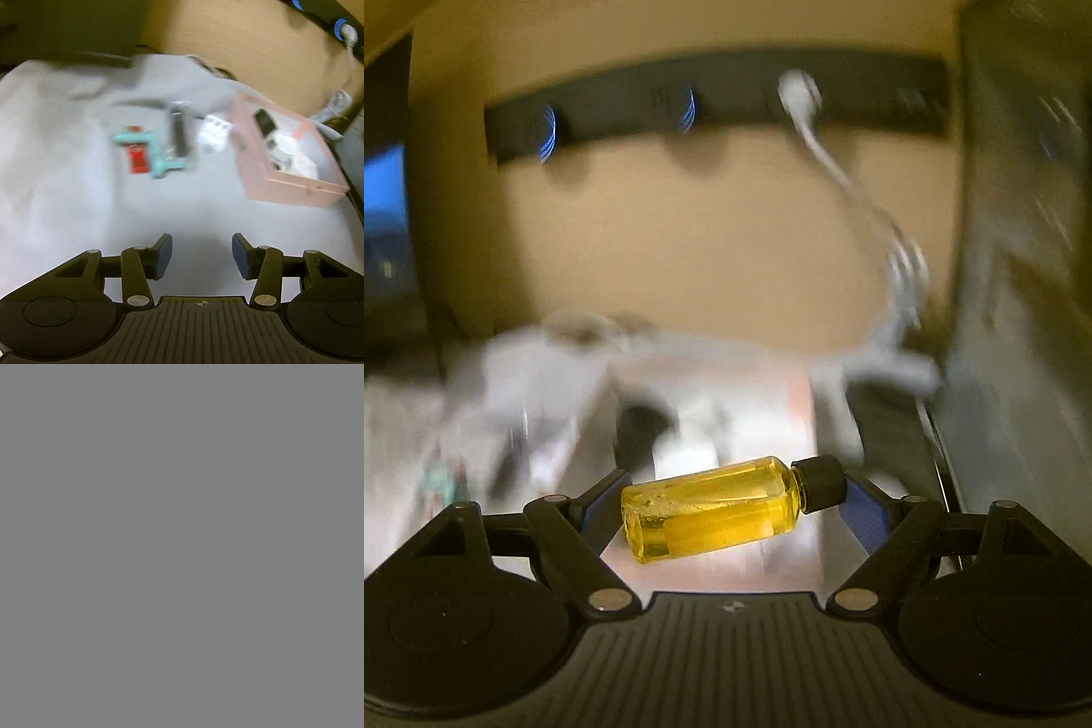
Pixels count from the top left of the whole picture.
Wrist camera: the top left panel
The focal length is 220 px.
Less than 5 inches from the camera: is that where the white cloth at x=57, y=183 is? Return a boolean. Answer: false
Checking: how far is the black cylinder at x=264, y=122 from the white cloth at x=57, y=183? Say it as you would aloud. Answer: thirteen inches
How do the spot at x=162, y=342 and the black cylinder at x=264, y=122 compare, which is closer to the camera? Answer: the spot at x=162, y=342
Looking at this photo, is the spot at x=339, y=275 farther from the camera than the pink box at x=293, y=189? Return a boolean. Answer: false
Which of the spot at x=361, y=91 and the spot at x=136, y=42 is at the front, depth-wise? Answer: the spot at x=136, y=42
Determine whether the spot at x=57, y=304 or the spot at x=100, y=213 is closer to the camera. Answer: the spot at x=57, y=304
